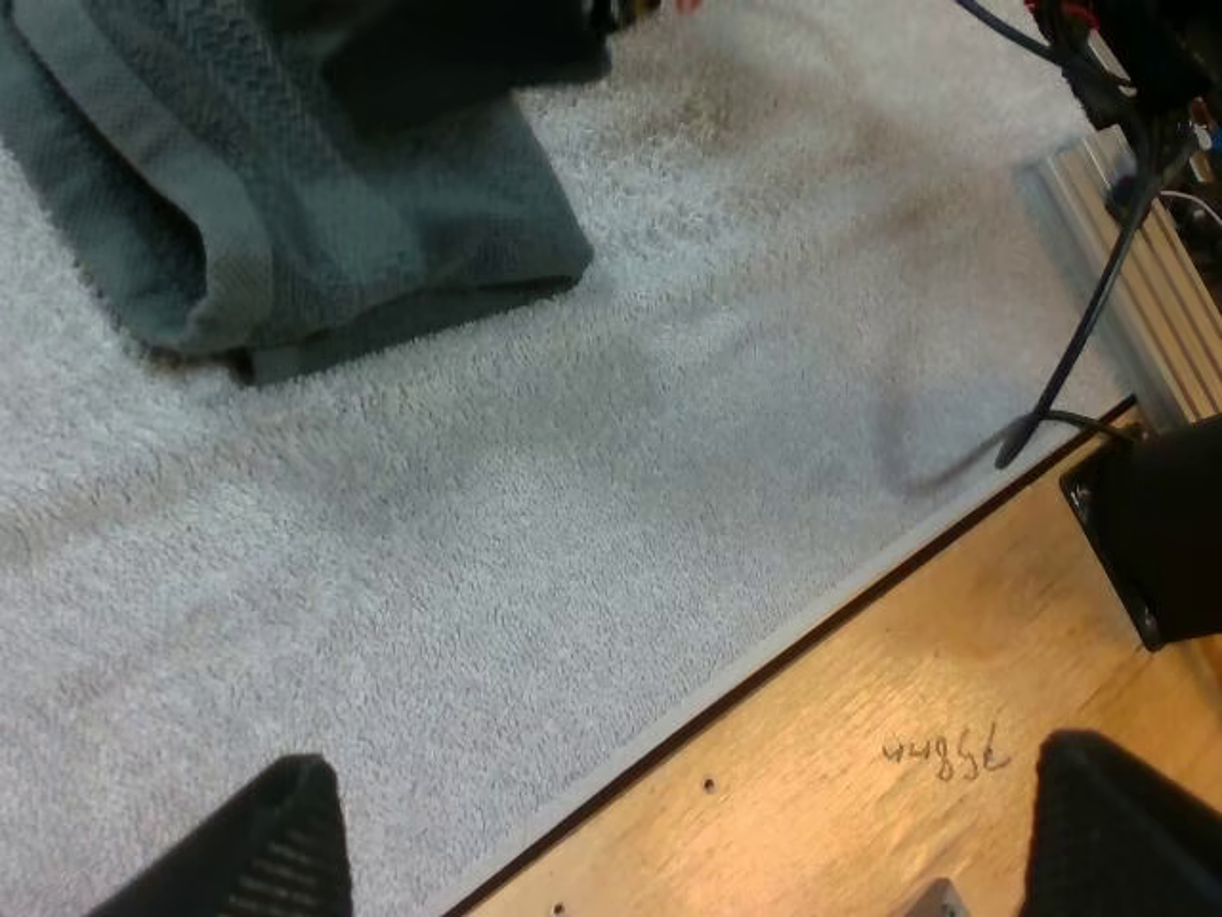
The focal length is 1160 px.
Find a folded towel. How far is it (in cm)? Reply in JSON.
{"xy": [289, 191], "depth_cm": 33.4}
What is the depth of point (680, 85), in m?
0.478
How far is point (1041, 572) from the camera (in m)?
0.521
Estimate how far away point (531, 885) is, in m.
0.352
